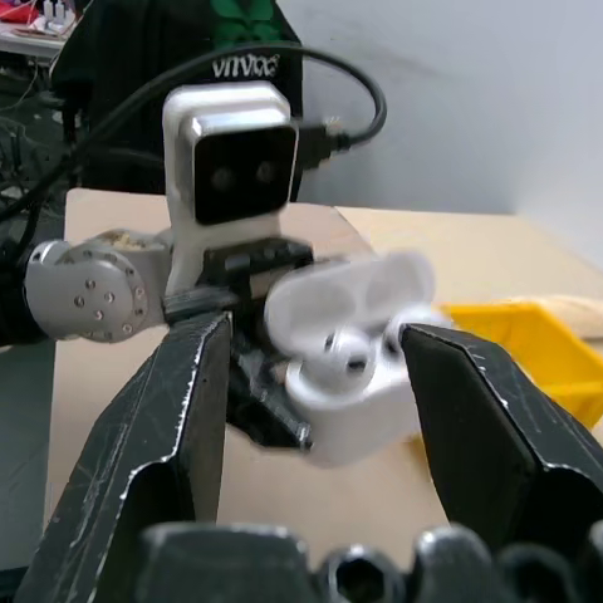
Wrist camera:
A gripper closing on the earbud at (338, 367) needs an opening of about 1.8 cm.
Judging by eye, the earbud at (338, 367) is 12.4 cm from the camera.
